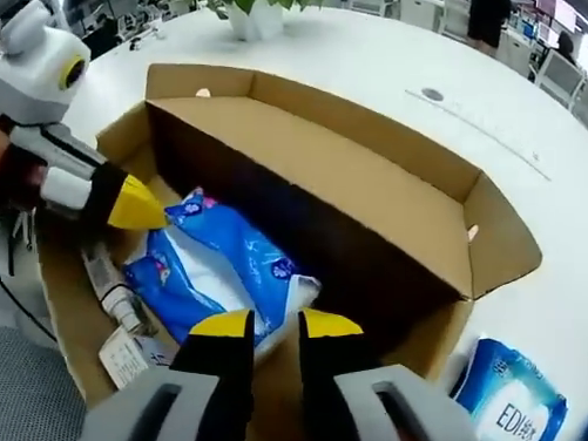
<question>Please tell me the depth of the soft blue-and-white tissue pack seen at (208, 258) as seen from the camera. No need to be exact.</question>
<answer>The depth is 147mm.</answer>
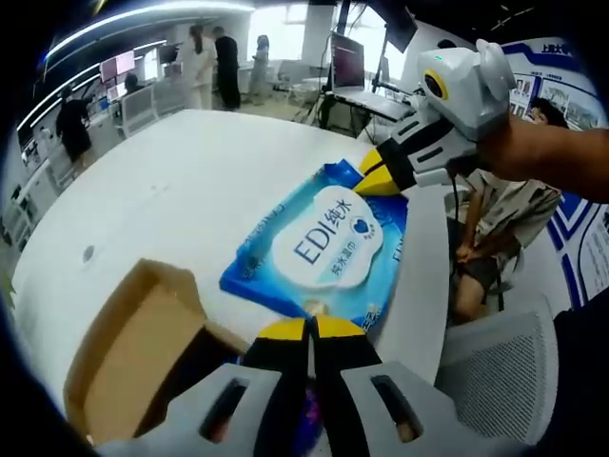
<question>Please tell me the depth of the wipes pack seen at (324, 246) as seen from the camera. No need to be exact.</question>
<answer>The depth is 148mm.</answer>
